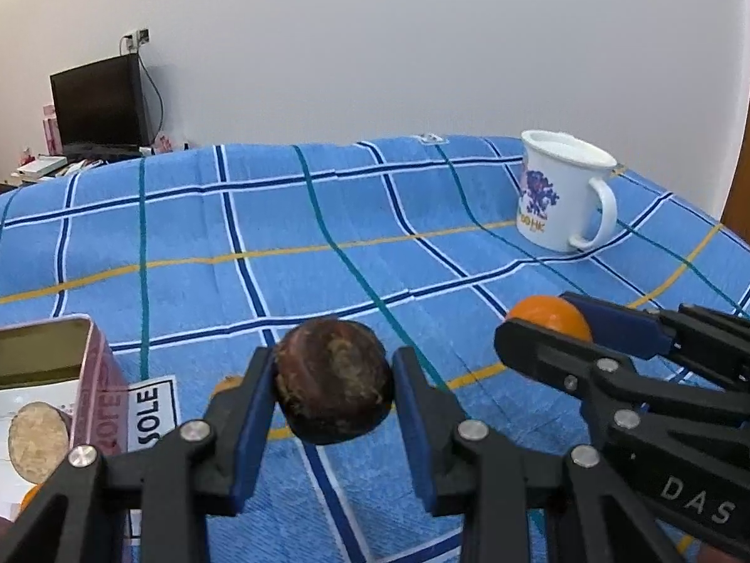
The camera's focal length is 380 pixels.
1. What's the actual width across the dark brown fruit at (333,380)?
Around 3.4 centimeters across.
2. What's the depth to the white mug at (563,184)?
About 28.5 centimeters.
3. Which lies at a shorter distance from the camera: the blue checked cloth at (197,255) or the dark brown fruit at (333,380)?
The dark brown fruit is in front.
